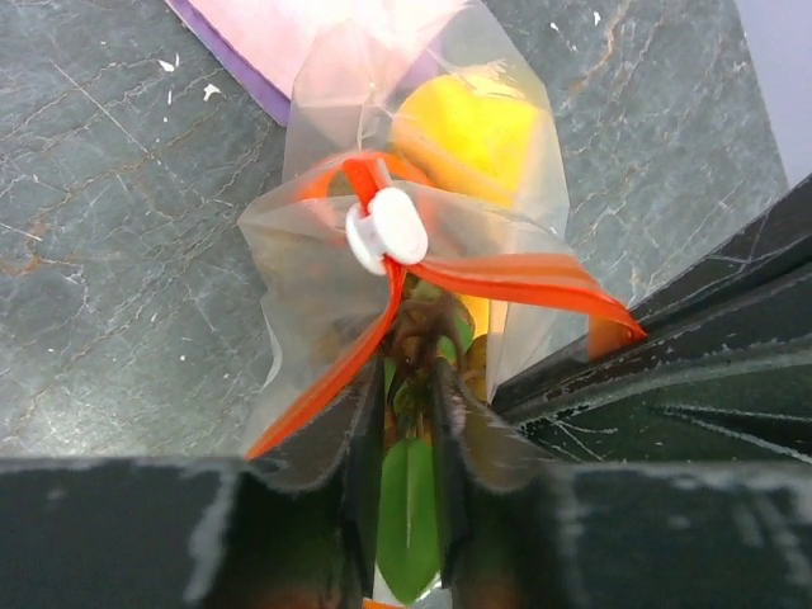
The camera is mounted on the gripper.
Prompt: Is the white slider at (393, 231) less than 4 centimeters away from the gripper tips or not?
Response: No.

